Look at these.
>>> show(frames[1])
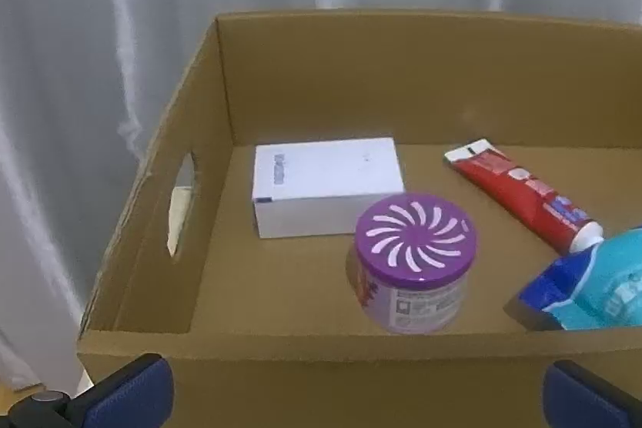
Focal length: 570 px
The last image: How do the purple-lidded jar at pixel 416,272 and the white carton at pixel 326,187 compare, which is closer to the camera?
purple-lidded jar
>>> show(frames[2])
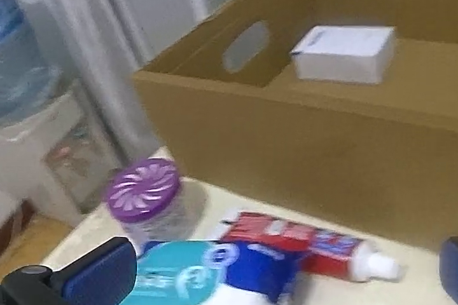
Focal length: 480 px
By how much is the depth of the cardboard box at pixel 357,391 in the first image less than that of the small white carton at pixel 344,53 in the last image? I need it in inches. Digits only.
10.6
